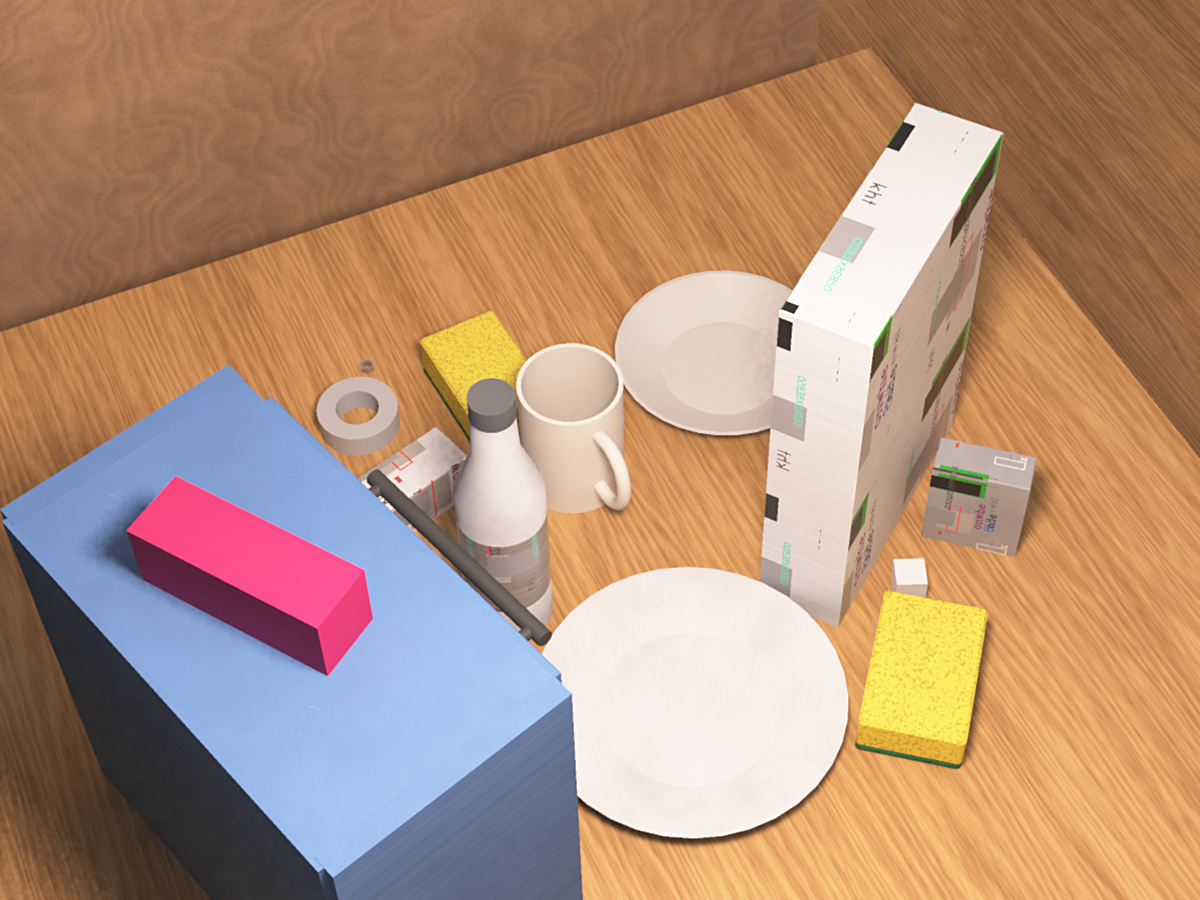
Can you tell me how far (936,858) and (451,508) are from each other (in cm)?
42.8

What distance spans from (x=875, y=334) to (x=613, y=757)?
349 millimetres

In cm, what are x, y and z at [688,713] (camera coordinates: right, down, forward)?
(5.9, 17.6, 143.7)

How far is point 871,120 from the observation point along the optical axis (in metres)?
1.793

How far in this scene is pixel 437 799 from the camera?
1.090 meters

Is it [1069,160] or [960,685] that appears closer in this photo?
[960,685]

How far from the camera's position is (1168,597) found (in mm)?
1492

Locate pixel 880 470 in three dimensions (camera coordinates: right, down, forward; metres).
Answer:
(0.184, 0.013, 1.406)

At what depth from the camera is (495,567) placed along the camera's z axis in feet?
4.612

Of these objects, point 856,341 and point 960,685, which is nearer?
point 856,341

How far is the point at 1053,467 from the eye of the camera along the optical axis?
156.4 cm

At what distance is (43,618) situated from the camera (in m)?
1.271

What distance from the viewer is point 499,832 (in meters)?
1.167

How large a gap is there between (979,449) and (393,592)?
49.0 cm

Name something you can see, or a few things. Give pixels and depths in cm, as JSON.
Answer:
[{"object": "sponge", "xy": [922, 680], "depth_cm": 141.4}, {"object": "plate", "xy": [704, 351], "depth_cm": 163.4}]

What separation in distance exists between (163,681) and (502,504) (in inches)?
11.64

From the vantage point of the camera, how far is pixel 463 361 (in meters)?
1.588
